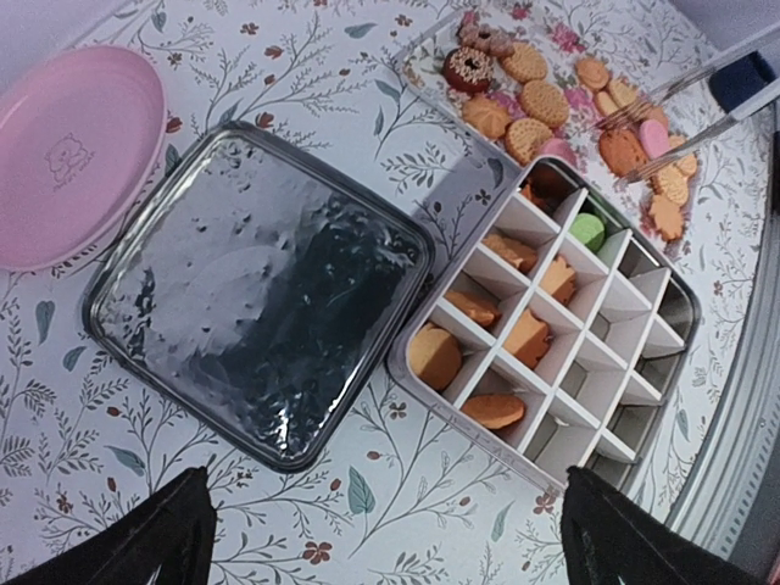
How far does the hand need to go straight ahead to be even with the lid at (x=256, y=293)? 168mm
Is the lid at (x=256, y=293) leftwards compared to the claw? yes
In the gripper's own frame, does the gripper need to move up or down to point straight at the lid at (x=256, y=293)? down
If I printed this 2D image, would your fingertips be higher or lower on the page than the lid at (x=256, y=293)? lower
